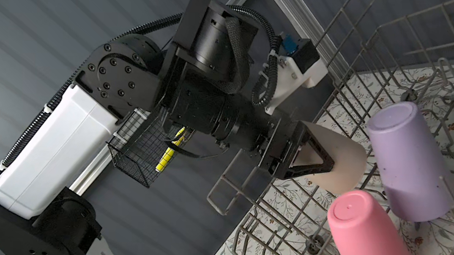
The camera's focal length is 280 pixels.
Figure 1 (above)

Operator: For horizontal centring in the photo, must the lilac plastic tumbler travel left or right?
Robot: left
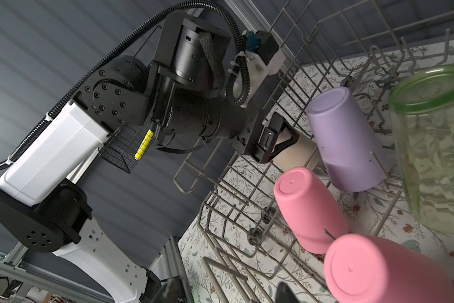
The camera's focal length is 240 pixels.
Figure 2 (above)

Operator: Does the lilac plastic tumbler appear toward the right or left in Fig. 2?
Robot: right
